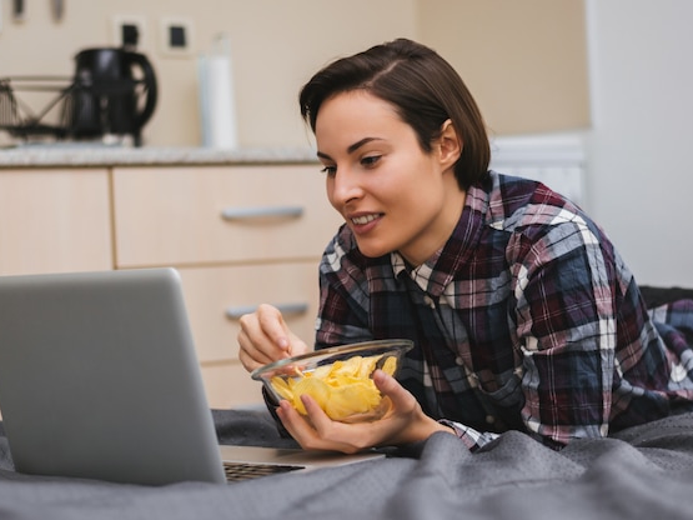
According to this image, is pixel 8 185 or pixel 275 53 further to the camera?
pixel 275 53

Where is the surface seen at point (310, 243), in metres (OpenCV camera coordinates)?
(-0.10, -0.04, 2.85)

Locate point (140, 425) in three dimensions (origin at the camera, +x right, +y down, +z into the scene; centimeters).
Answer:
(-20, 16, 104)

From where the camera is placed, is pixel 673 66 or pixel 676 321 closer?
pixel 676 321

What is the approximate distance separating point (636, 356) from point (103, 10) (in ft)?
6.96

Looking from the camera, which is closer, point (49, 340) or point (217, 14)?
point (49, 340)

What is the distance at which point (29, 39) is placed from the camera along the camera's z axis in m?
3.06

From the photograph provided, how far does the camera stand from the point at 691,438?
1206mm

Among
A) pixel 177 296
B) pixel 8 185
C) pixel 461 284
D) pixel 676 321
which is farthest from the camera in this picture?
pixel 8 185

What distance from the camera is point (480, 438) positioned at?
134 centimetres

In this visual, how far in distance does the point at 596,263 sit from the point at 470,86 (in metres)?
2.12

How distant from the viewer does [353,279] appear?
162cm

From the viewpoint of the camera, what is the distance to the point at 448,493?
3.03ft

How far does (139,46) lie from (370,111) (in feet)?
6.47

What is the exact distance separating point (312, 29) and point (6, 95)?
3.33ft

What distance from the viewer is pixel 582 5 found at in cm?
298

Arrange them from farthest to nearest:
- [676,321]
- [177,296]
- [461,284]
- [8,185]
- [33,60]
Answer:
[33,60]
[8,185]
[676,321]
[461,284]
[177,296]

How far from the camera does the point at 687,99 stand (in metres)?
2.72

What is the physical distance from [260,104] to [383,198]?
2038 mm

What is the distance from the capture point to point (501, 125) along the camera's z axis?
3.34 m

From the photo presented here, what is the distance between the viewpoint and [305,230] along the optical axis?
2.84 meters

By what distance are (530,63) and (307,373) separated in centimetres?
227

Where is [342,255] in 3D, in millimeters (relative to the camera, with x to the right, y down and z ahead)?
(-6, -7, 1650)
